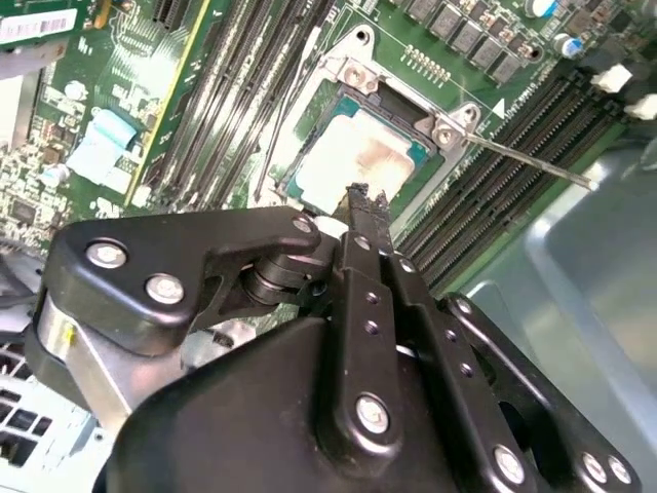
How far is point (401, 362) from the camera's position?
0.088 metres

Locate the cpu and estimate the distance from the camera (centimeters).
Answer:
(349, 154), 17.8 centimeters

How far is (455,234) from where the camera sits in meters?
0.207

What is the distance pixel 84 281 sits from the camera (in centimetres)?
6.3

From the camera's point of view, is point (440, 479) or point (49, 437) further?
point (49, 437)

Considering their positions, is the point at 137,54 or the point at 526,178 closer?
the point at 137,54

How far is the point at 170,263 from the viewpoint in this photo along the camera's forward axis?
75mm

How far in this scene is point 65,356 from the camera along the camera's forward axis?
7.1 cm

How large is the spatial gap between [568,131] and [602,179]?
2.9 centimetres

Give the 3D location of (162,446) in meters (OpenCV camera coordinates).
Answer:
(-0.020, 0.025, 0.049)

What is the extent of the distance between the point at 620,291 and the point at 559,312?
0.079 ft

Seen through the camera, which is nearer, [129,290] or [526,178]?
[129,290]

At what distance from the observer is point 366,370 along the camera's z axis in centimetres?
6.9

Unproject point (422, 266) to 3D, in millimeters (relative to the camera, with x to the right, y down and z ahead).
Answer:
(51, 12, 217)

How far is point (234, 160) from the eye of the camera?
187 millimetres

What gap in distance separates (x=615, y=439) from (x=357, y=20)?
0.556ft

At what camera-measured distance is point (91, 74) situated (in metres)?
0.170

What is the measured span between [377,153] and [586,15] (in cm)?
9.3
